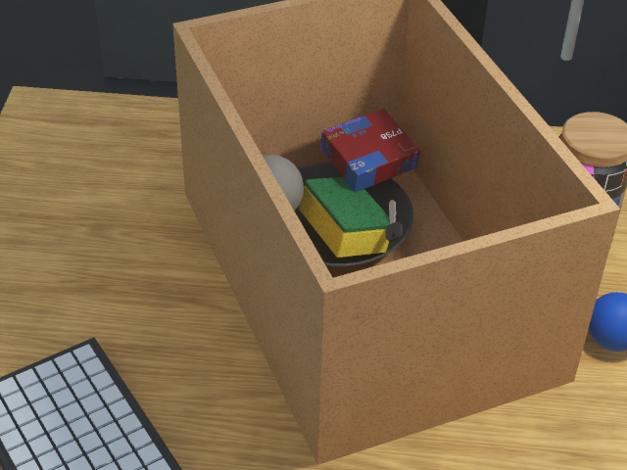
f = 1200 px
camera to the key @ <393, 227> distance pls
In centimeters, please.
roughly 118.1cm

real length of the sponge @ <345, 217> in centimeters?
roughly 9.9cm

depth from camera for the ball @ <609, 321>
In centimeters, please.
roughly 111.9cm

depth from camera for the box @ <369, 150>
In centimeters, please.
roughly 122.9cm

Width of the box @ <369, 150> please. In centimeters, please.
roughly 8.3cm

What's the depth to the sponge @ <345, 217> in centimeters?
roughly 118.0cm

